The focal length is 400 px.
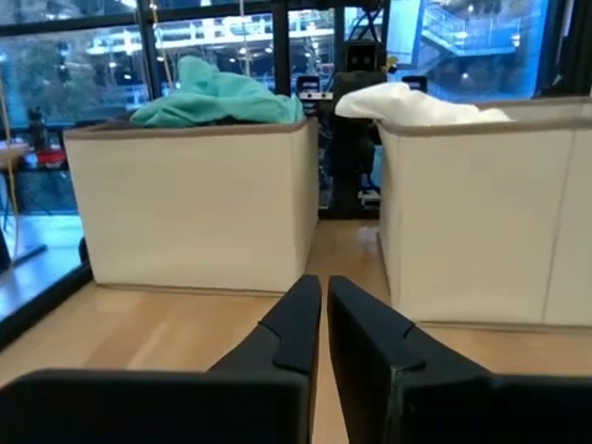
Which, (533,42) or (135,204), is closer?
(135,204)

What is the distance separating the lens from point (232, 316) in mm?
453

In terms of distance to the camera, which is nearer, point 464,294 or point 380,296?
point 464,294

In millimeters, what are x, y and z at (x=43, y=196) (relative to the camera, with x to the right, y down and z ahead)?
(-2209, -222, 3370)

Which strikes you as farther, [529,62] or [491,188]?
[529,62]

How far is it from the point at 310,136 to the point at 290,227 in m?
0.158

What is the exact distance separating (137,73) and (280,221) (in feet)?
10.469

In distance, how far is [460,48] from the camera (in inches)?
113.18

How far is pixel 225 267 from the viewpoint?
0.494 meters

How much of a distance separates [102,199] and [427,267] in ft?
1.262

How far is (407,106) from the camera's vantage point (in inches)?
17.24

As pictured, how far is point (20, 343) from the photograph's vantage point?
1.341 feet

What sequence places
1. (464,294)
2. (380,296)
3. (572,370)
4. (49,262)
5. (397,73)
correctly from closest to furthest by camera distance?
(572,370) < (464,294) < (380,296) < (397,73) < (49,262)

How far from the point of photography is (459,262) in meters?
0.401

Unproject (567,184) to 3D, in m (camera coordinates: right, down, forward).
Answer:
(0.235, -0.033, 0.355)

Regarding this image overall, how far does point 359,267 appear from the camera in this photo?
56.8 centimetres

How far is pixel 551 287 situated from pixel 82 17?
11.858 ft

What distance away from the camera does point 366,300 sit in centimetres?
8.7

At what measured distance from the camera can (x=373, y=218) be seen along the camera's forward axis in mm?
760

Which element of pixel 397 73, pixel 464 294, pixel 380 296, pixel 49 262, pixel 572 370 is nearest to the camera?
pixel 572 370

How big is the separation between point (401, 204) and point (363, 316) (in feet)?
1.054

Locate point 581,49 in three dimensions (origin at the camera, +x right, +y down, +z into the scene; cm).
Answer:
(39.9, -24.1, 57.6)
